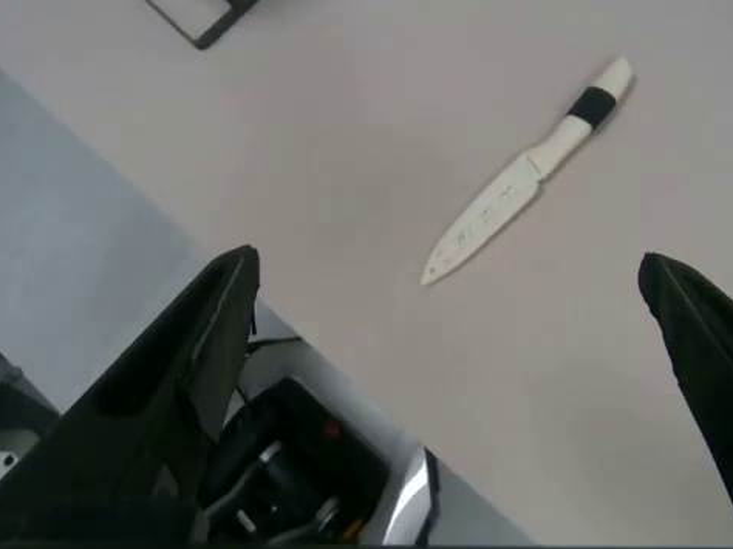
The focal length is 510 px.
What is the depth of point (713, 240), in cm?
32.1
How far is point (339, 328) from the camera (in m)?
0.342
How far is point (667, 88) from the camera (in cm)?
35.1
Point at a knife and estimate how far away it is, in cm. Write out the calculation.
Pixel: (512, 190)
Opposite edges: (421, 281), (632, 70)
Apparent span = sqrt((632 - 421)^2 + (281 - 70)^2) = 298 px
Actual span ≈ 21.2 cm
Distance = focal length * actual span / apparent span = 510 * 21.2 / 298 = 36.3 cm
